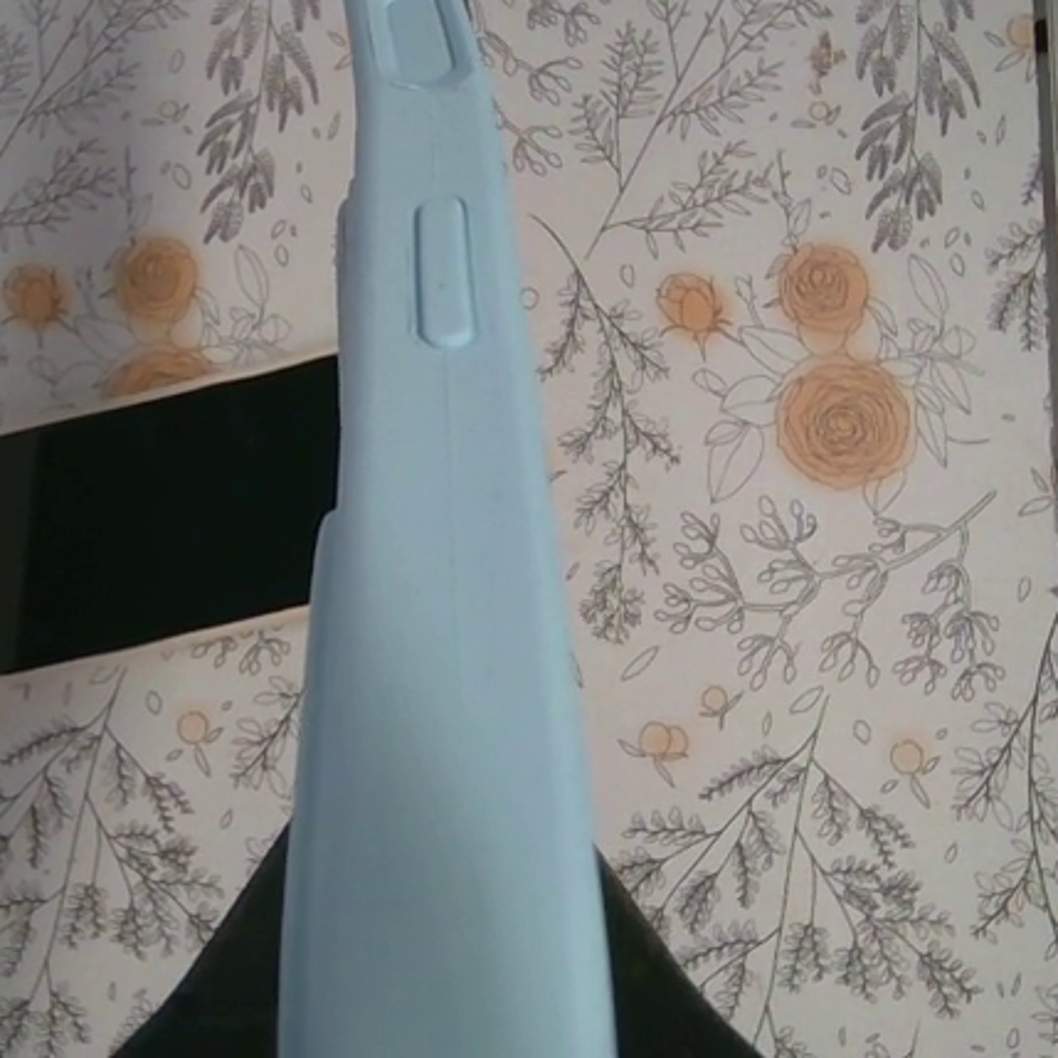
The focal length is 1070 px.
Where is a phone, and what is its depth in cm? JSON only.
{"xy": [129, 514], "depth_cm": 31.1}
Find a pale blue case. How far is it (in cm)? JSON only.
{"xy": [442, 958], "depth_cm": 5.4}
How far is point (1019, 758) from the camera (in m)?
0.296
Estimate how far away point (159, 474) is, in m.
0.312
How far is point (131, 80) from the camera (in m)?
0.343
